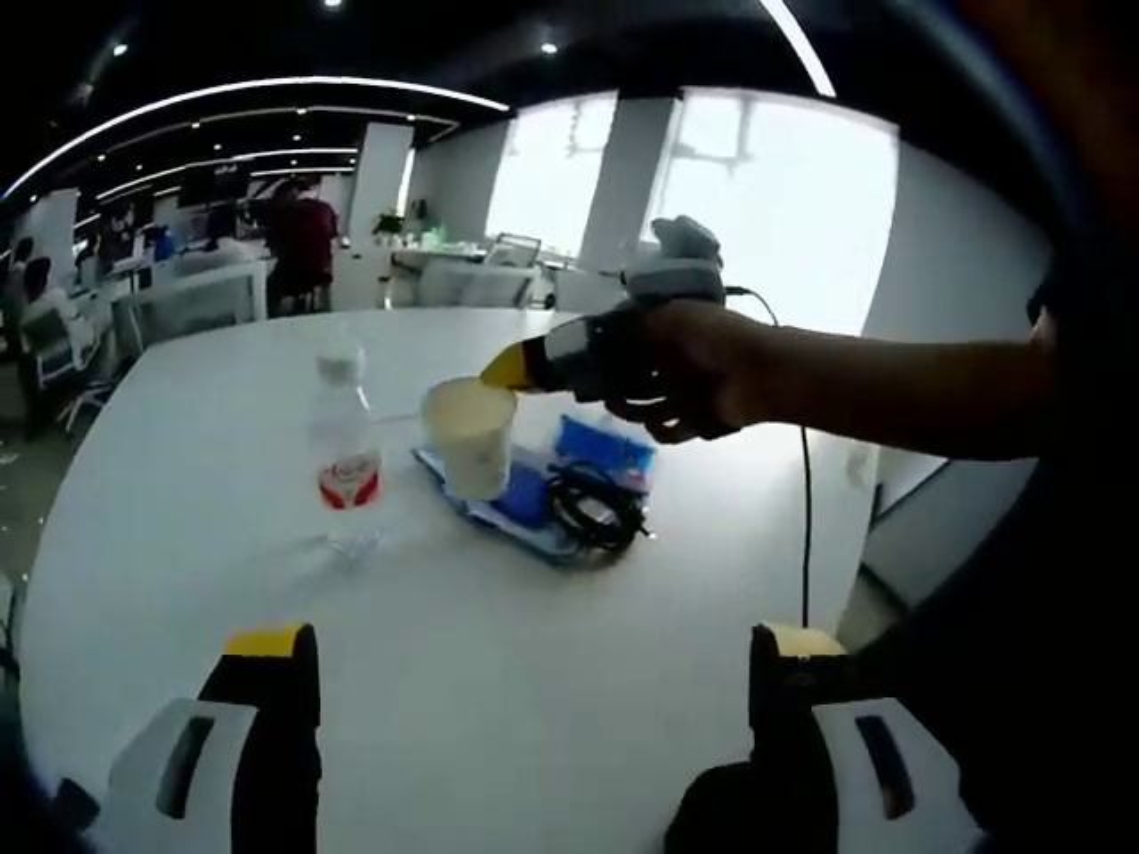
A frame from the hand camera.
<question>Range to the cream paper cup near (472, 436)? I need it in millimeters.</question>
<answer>Approximately 270 millimeters.</answer>
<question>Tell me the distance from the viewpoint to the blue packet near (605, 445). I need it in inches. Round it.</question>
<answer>The depth is 19 inches.</answer>
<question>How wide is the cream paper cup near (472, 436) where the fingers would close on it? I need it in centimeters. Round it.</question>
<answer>Around 6 centimeters across.</answer>
